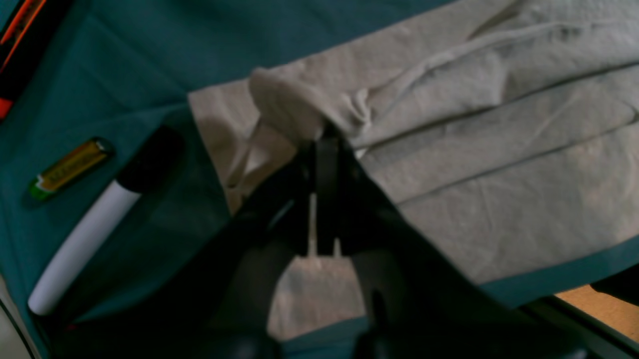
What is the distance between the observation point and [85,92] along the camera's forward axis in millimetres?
162

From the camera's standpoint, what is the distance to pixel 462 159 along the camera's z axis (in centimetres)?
17.3

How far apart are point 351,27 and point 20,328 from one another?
0.938ft

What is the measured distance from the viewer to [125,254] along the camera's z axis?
17.1 centimetres

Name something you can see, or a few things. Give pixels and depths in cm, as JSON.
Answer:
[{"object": "battery", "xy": [70, 166], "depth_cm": 15.4}, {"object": "shirt", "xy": [499, 149], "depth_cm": 17.4}, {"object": "marker", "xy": [85, 239], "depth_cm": 15.9}]

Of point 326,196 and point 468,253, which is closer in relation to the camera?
point 326,196

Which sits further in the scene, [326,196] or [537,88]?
[537,88]

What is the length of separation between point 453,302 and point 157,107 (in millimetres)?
184

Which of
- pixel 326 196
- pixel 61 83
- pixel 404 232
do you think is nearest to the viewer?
pixel 404 232

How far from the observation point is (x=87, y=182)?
6.56 inches

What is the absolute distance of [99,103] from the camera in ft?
0.536

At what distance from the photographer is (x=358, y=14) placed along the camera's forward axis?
0.165m

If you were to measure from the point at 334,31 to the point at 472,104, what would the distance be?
0.096m

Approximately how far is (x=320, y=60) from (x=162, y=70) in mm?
96

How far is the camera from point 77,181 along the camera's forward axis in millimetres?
166

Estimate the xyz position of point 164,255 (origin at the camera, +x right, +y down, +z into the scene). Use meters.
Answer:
(-0.102, 0.047, 0.172)

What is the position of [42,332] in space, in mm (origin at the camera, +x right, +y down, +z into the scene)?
(-181, 96, 169)

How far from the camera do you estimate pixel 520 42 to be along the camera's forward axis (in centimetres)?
16.7
